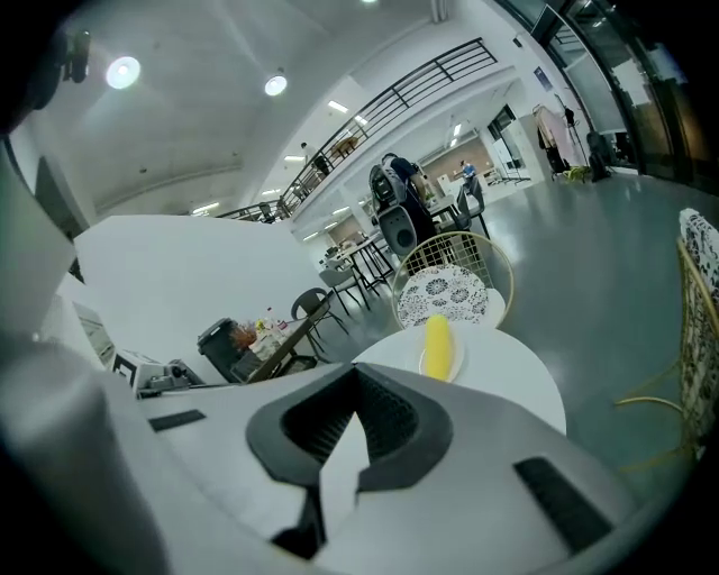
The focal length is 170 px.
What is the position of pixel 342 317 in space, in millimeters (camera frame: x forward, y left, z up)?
(2675, 256, -530)

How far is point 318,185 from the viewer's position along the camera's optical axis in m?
4.64

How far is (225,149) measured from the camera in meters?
3.57

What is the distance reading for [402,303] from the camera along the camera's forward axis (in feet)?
2.74

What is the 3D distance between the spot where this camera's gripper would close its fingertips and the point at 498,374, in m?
0.29

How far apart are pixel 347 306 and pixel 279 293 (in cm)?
129.0

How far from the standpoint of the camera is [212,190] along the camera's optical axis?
450.3cm

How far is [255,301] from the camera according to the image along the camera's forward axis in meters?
2.56

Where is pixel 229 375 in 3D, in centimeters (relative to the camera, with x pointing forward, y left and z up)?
(162.7, 155.3, -111.0)

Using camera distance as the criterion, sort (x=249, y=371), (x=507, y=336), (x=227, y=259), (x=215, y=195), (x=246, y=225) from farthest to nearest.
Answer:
(x=215, y=195), (x=246, y=225), (x=227, y=259), (x=249, y=371), (x=507, y=336)

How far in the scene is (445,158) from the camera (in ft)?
14.12

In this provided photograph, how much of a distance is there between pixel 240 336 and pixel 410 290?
49.31 inches

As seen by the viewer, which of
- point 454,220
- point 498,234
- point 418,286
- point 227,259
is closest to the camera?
point 418,286

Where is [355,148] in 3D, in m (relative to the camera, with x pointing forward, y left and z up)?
(4.005, 0.071, 3.762)

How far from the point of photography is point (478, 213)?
1.75m

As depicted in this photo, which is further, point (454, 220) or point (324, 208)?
point (324, 208)

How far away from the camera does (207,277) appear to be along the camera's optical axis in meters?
2.09

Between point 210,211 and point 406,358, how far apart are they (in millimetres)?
7836

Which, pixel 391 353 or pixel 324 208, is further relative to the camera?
pixel 324 208

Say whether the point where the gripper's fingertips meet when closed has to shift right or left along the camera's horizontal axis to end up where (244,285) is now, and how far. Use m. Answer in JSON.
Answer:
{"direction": "left", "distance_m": 1.878}

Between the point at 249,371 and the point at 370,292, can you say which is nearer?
the point at 249,371

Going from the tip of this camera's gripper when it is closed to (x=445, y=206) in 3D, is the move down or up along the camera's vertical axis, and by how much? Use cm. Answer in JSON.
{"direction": "up", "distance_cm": 86.7}

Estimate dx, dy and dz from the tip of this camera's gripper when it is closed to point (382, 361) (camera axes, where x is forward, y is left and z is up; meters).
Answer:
(0.322, -0.072, -0.152)

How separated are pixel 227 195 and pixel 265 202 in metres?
1.69

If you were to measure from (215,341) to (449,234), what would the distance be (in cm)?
249.6

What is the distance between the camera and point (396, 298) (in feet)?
2.81

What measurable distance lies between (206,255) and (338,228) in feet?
12.43
